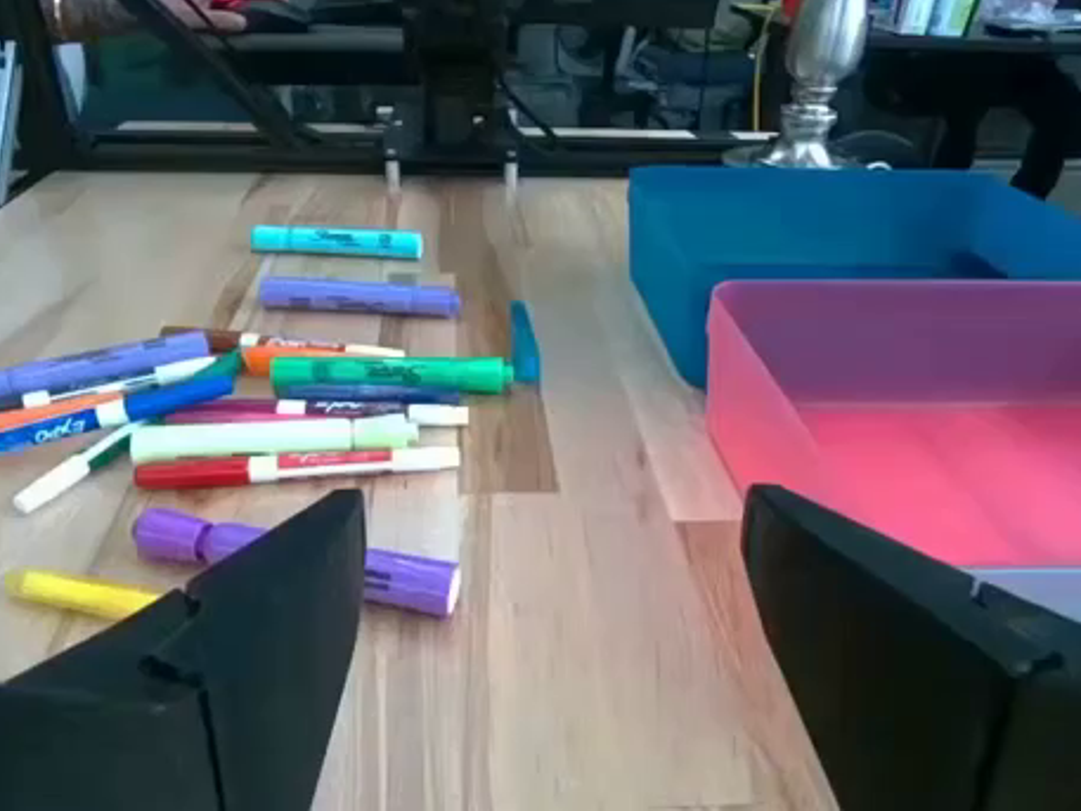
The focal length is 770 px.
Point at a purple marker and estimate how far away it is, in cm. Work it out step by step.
Pixel: (327, 294)
Edges: (261, 291), (457, 301)
Size in pixels = sqrt((457 - 261)^2 + (301 - 291)^2) = 196 px
Real size ≈ 11.9 cm
Depth = focal length * real size / size in pixels = 770 * 11.9 / 196 = 46.8 cm
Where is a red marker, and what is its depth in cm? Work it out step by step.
Pixel: (292, 466)
Edges: (135, 477), (456, 459)
Size in pixels = sqrt((456 - 135)^2 + (477 - 459)^2) = 322 px
Real size ≈ 13.6 cm
Depth = focal length * real size / size in pixels = 770 * 13.6 / 322 = 32.5 cm
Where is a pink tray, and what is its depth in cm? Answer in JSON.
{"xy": [989, 412], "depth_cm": 38.9}
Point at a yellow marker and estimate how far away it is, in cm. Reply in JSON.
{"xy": [102, 599], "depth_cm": 26.4}
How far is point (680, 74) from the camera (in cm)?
340.0
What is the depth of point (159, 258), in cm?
52.8
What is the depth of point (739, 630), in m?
0.27
